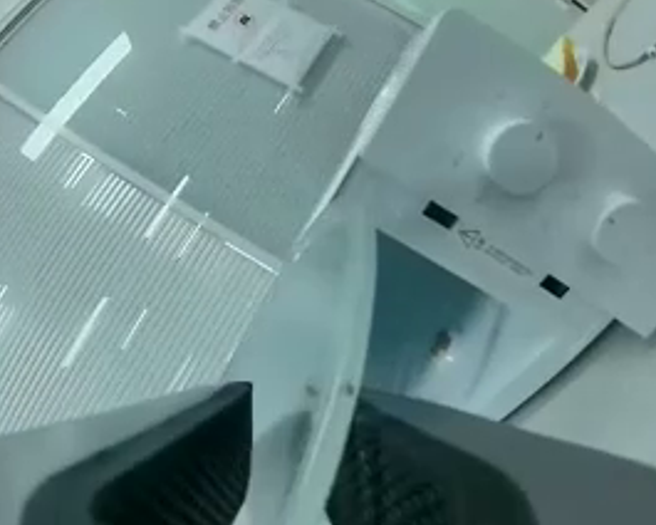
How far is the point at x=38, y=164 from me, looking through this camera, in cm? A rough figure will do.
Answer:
About 94 centimeters.
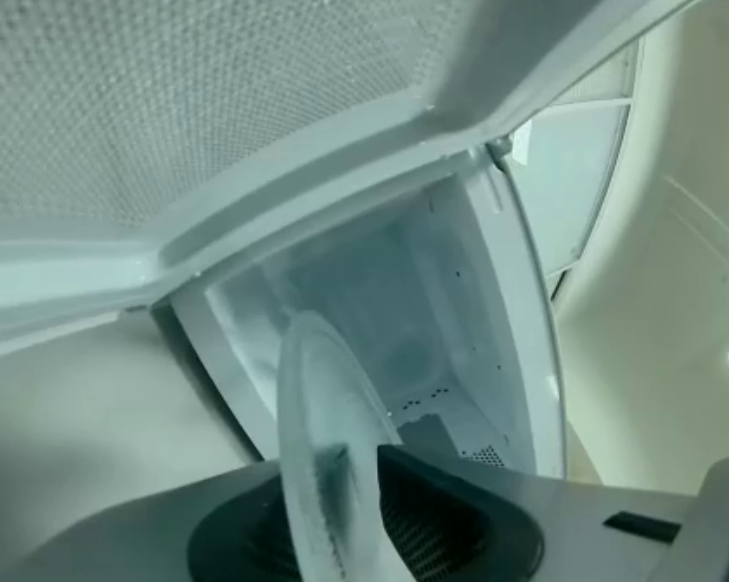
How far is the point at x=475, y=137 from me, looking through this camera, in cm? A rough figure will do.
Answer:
About 12 centimeters.
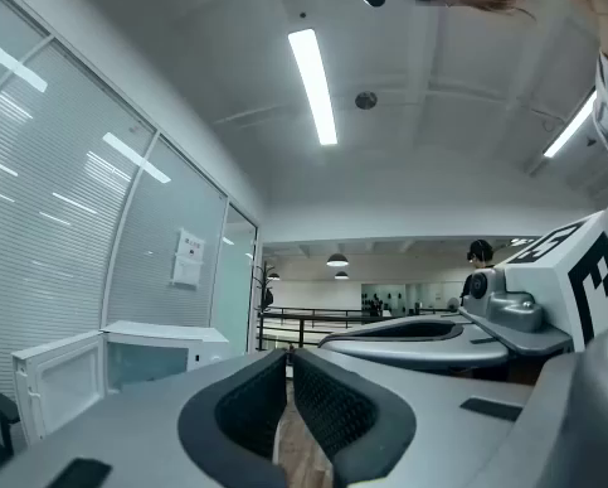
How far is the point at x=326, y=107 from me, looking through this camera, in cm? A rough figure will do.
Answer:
About 157 centimeters.
